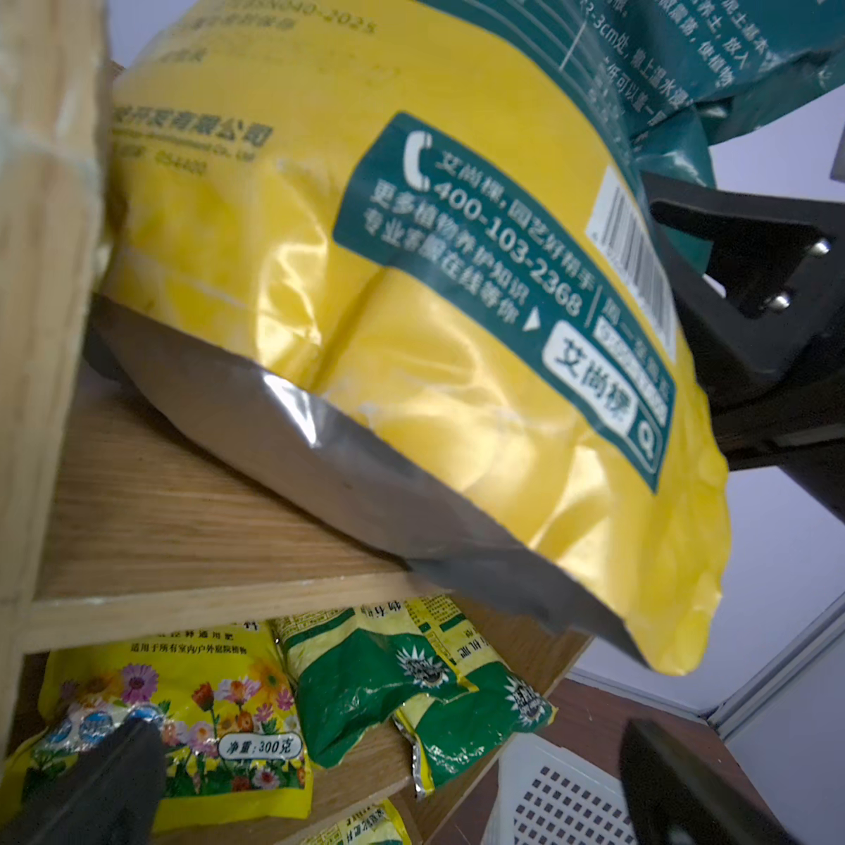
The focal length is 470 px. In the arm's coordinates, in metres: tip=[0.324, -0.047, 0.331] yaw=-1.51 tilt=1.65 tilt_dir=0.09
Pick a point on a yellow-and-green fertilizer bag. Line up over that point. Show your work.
Yellow-and-green fertilizer bag: pixel (385, 306)
Going straight down, the gripper lands at: (383, 712)
Offset right in the picture ≈ -0.032 m
Offset up in the picture ≈ 0.006 m
Picture right, in the arm's axes = (cos(yaw), sin(yaw)) = (cos(-1.51), sin(-1.51)) = (0.061, -0.998)
Picture up, in the arm's axes = (-sin(yaw), cos(yaw)) = (0.998, 0.061)
Move = offset right * picture right + offset up * picture up = -0.032 * (0.061, -0.998) + 0.006 * (0.998, 0.061) = (0.004, 0.032) m
New position = tip + move = (0.324, -0.047) + (0.004, 0.032) = (0.328, -0.015) m
Distance to move = sqrt(0.004^2 + 0.032^2) = 0.032 m
Already lined up (within 0.02 m)? 0.032 >= 0.02, so no
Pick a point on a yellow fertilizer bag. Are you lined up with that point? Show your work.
Yellow fertilizer bag: pixel (202, 681)
Going straight down, the gripper lands at: (383, 712)
Offset right in the picture ≈ -0.033 m
Offset up in the picture ≈ 0.089 m
Picture right, in the arm's axes = (cos(yaw), sin(yaw)) = (cos(-1.51), sin(-1.51)) = (0.061, -0.998)
Picture up, in the arm's axes = (-sin(yaw), cos(yaw)) = (0.998, 0.061)
Move = offset right * picture right + offset up * picture up = -0.033 * (0.061, -0.998) + 0.089 * (0.998, 0.061) = (0.087, 0.038) m
New position = tip + move = (0.324, -0.047) + (0.087, 0.038) = (0.411, -0.009) m
Distance to move = sqrt(0.087^2 + 0.038^2) = 0.095 m
Lined up (within 0.02 m)? 0.095 >= 0.02, so no
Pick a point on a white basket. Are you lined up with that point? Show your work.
White basket: pixel (559, 802)
Going straight down, the gripper lands at: (383, 712)
Offset right in the picture ≈ 0.271 m
Offset up in the picture ≈ 0.185 m, ignoring height (the point only appears below the landing spot because of the viewpoint)
Picture right, in the arm's axes = (cos(yaw), sin(yaw)) = (cos(-1.51), sin(-1.51)) = (0.061, -0.998)
Picture up, in the arm's axes = (-sin(yaw), cos(yaw)) = (0.998, 0.061)
Move = offset right * picture right + offset up * picture up = 0.271 * (0.061, -0.998) + 0.185 * (0.998, 0.061) = (0.201, -0.259) m
New position = tip + move = (0.324, -0.047) + (0.201, -0.259) = (0.525, -0.306) m
Distance to move = sqrt(0.201^2 + (-0.259)^2) = 0.328 m
Lined up (within 0.02 m)? 0.328 >= 0.02, so no
